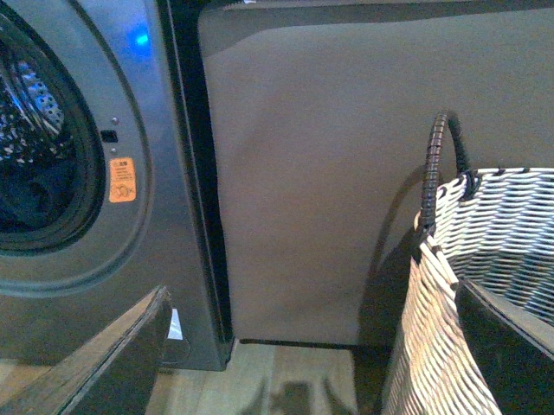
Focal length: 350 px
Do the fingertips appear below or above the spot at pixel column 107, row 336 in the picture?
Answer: In the picture, the fingertips are above the spot at pixel column 107, row 336.
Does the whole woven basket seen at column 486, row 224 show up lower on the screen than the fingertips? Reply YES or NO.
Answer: NO.
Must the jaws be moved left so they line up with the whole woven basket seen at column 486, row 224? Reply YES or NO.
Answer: NO
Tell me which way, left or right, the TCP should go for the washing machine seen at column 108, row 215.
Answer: Left, as far as I can tell.
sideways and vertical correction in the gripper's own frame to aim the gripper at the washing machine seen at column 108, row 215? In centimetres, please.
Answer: The sideways and vertical offset from the gripper's axis to the washing machine seen at column 108, row 215 is 20.8 cm to the left and 13.8 cm down.
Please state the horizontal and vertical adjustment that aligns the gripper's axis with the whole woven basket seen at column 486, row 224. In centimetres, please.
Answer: It's 23.3 cm to the right and 14.2 cm down.
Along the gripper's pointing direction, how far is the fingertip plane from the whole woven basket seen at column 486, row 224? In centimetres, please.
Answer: The whole woven basket seen at column 486, row 224: 26.1 cm.
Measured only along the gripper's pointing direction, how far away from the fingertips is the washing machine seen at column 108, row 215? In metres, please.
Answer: Approx. 0.272 m.
